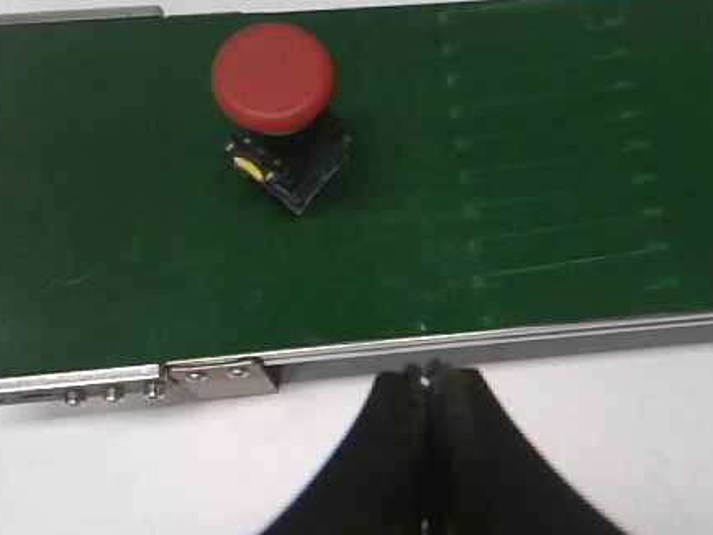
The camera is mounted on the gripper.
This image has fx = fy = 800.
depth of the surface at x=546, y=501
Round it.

Approximately 0.08 meters

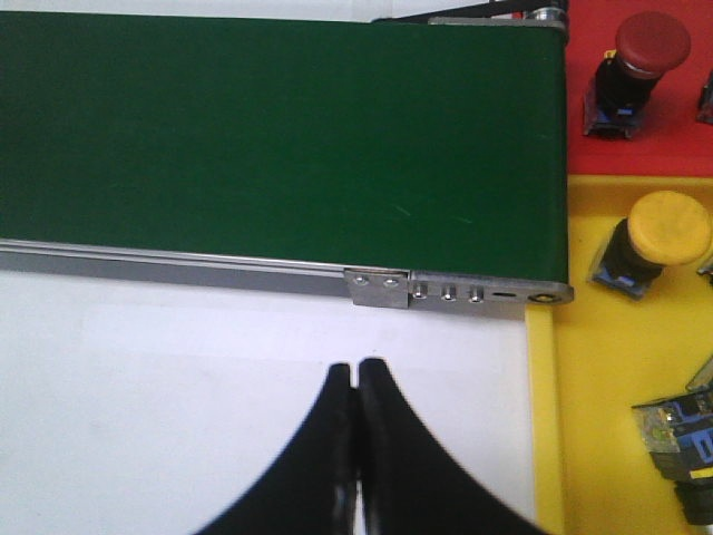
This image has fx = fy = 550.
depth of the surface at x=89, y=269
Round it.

Approximately 0.36 meters

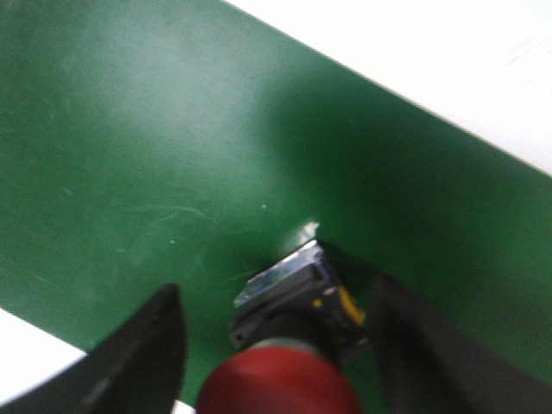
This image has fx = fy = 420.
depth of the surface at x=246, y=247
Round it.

Approximately 0.16 meters

